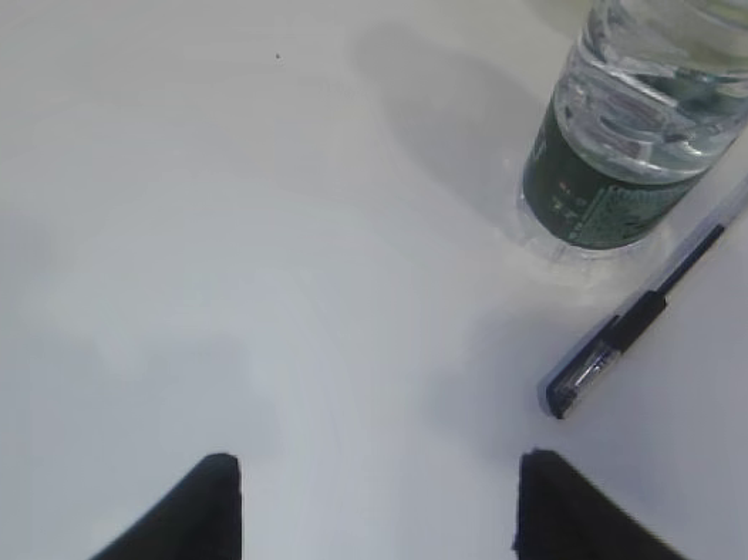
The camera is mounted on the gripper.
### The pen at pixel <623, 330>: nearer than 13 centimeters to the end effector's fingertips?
Nope

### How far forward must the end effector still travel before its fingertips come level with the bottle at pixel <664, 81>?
Approximately 0.103 meters

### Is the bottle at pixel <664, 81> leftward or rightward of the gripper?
Right

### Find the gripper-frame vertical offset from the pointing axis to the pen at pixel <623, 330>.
0.038 meters down

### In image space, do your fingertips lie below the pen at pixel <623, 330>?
Yep

